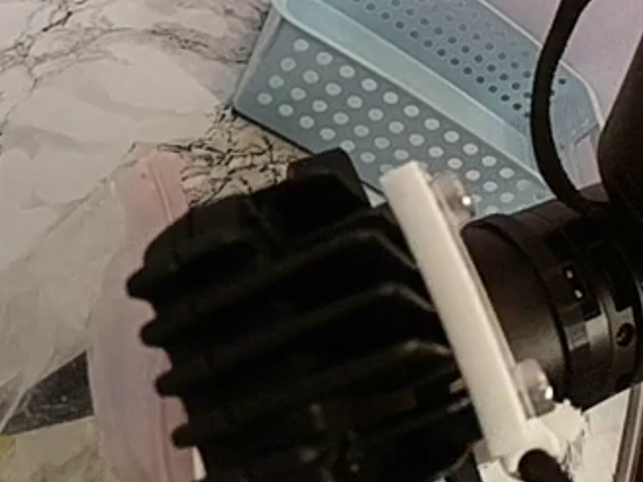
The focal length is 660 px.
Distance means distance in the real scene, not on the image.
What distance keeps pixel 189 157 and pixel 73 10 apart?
0.433ft

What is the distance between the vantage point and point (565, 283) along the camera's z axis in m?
0.14

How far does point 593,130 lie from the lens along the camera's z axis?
52.9 centimetres

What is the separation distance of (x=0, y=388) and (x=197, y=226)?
0.728 feet

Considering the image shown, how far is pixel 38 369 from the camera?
0.25m

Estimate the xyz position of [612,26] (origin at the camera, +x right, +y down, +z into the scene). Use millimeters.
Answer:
(257, -185, 523)

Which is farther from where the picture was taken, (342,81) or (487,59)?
(487,59)

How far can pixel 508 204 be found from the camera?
0.42 m

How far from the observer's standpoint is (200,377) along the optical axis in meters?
0.06

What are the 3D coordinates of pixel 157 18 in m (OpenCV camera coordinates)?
(-0.108, -0.153, 0.424)

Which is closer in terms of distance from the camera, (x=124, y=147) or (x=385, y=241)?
(x=385, y=241)

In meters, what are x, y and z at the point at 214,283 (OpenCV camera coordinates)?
(-0.010, 0.004, 0.061)

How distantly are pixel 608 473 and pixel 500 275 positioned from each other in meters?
0.35

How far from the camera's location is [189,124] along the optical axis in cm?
38.1

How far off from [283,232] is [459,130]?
0.34 metres

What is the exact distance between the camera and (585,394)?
0.15 m

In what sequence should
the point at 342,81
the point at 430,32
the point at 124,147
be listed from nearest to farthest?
the point at 124,147
the point at 342,81
the point at 430,32

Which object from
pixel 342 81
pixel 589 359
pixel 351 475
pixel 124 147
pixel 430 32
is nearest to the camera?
pixel 351 475

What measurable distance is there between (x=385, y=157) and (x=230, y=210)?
359 millimetres

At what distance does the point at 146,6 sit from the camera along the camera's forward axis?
1.394ft

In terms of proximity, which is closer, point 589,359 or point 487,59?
point 589,359

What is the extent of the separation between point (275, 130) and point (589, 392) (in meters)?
0.30

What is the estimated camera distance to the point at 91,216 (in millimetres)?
308
